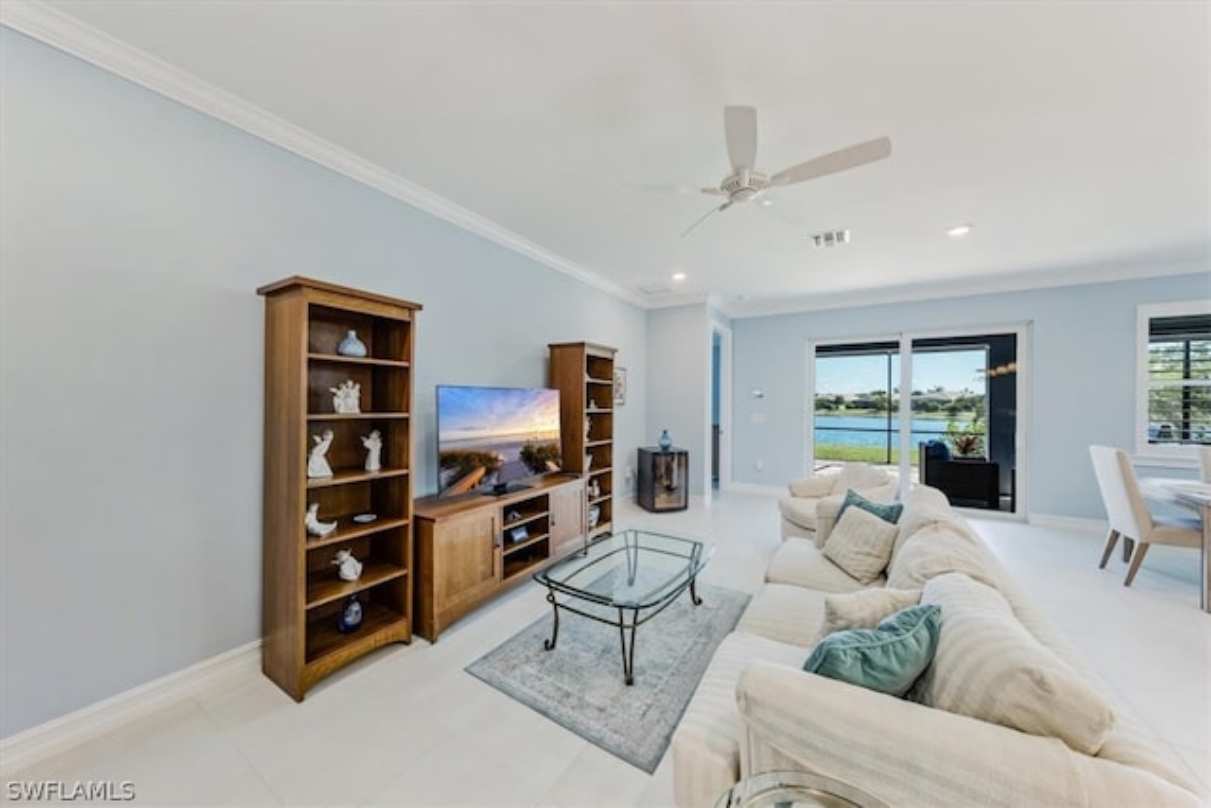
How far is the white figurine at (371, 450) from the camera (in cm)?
250.2
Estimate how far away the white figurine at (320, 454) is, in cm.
222.8
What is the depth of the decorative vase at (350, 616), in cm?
229.3
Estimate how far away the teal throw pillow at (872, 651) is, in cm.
112.7
